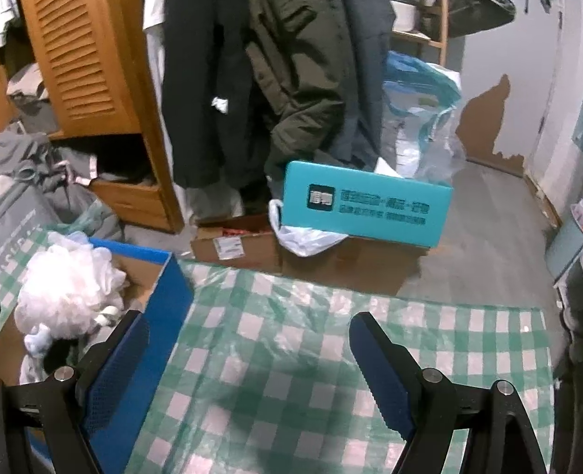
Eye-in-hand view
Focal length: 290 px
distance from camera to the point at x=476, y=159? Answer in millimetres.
1444 millimetres.
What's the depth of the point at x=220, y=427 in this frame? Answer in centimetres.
28.4 centimetres.
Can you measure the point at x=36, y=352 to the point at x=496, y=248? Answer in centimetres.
145.7 centimetres.
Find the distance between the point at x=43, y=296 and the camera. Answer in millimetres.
258 millimetres.
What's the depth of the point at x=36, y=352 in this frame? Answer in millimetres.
270 millimetres.
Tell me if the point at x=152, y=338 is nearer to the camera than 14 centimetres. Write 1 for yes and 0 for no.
0
